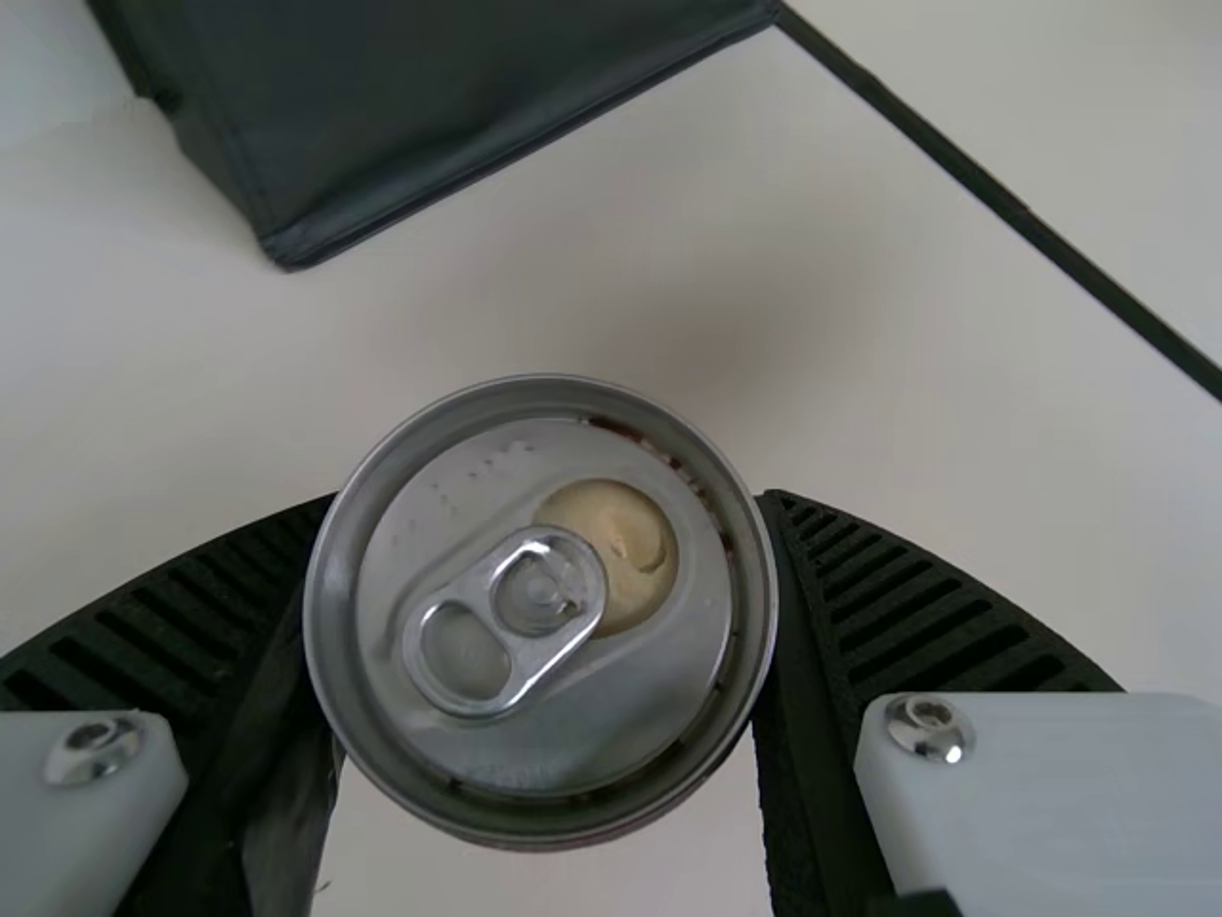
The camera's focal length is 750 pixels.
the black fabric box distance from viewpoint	10.8 in
